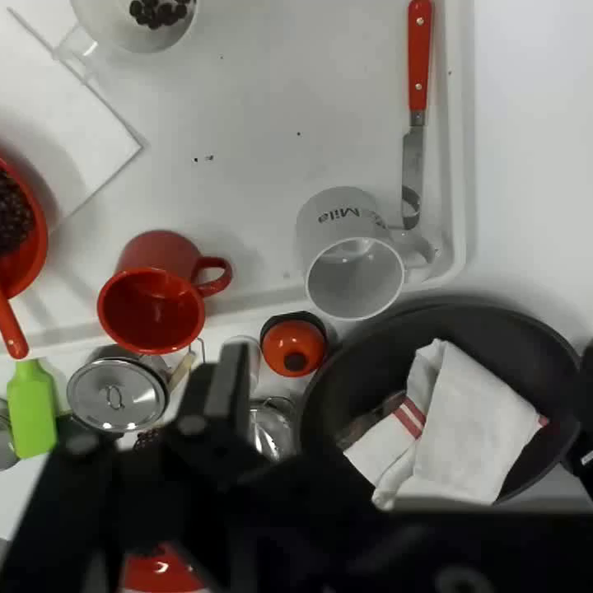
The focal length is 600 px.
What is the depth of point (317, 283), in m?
0.505
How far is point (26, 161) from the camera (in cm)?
51.1
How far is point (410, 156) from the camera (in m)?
0.523
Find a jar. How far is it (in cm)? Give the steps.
Pixel: (123, 30)
Edge pixels: (83, 26), (189, 26)
Size in the image = 189 − 83 = 106 px
Real size ≈ 8.0 cm
Depth = focal length × real size ÷ size in the image = 600 × 8.0 ÷ 106 = 45.3 cm
